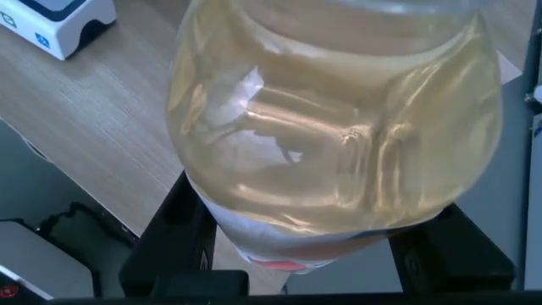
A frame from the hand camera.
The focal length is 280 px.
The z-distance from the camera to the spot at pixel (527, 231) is 60.5 inches.
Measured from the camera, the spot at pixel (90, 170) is 12.9 inches away.
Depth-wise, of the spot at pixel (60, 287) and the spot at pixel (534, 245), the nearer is the spot at pixel (60, 287).
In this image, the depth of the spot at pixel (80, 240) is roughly 33.7 inches.
